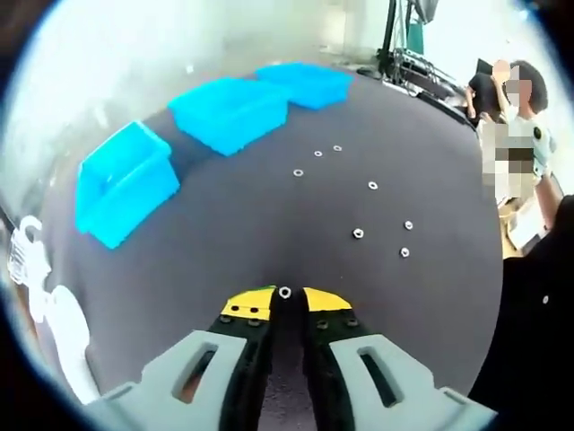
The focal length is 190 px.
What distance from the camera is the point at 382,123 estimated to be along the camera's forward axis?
282mm

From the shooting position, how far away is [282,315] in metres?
0.111

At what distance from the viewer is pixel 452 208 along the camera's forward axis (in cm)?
17.4

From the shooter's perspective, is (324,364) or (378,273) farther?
(378,273)

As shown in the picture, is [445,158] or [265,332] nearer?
[265,332]

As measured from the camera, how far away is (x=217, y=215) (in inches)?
6.29

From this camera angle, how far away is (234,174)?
191mm

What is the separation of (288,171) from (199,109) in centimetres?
22.0

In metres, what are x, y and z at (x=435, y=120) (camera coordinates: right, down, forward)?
(0.363, -0.223, 0.343)

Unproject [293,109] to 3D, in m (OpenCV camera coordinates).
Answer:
(0.003, -0.168, 0.292)

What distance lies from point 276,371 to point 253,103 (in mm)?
244

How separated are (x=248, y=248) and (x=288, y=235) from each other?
3.3 cm

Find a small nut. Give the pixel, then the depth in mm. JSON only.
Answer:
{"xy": [285, 292], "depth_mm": 123}

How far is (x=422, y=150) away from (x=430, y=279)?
214 mm

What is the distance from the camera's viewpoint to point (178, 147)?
0.224m

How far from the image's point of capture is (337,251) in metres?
0.144

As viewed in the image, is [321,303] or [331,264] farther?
[331,264]

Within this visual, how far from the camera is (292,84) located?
27.7cm
